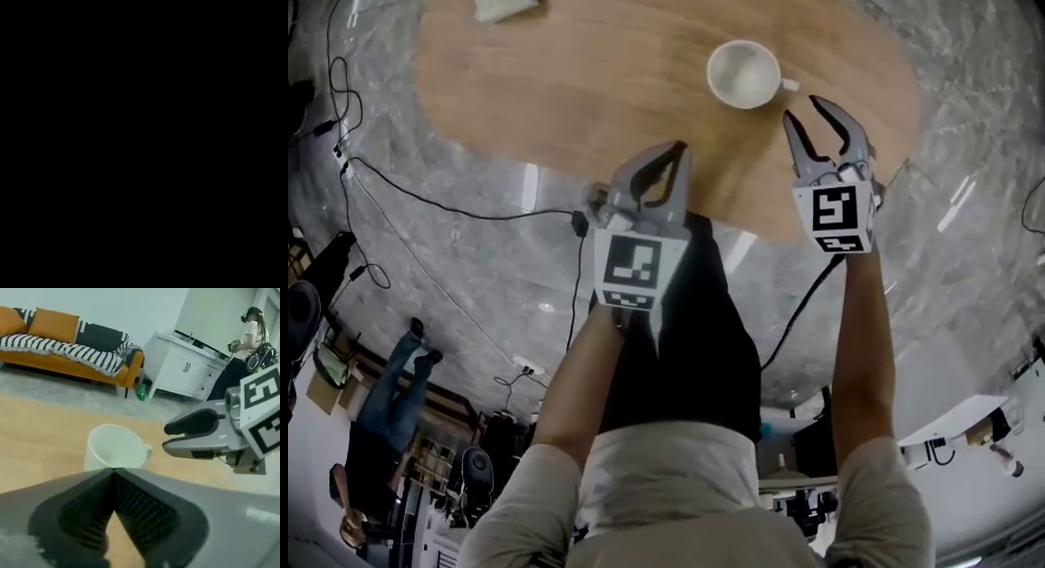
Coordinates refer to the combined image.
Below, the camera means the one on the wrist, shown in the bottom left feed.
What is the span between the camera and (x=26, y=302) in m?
1.015

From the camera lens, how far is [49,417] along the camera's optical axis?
0.332 m

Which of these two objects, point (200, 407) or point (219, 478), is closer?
point (200, 407)

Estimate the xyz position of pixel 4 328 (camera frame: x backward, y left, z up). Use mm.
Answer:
(-783, 1207, 851)

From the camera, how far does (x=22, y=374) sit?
1.155 m

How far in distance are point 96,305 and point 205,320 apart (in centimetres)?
171.8

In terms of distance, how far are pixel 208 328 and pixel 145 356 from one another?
1226 mm

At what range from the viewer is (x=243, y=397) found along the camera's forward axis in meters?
0.173

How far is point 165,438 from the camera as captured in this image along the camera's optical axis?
0.482m

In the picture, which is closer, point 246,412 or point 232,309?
point 246,412

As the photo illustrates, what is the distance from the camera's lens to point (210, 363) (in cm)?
178.2

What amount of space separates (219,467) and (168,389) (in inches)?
60.25

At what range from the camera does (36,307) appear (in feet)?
3.612

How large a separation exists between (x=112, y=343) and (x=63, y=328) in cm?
62.5

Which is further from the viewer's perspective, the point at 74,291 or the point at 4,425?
the point at 74,291

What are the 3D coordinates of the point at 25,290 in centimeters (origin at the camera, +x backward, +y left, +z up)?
(-91.7, 128.8, 156.8)

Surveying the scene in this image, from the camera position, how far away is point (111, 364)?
1.262 m
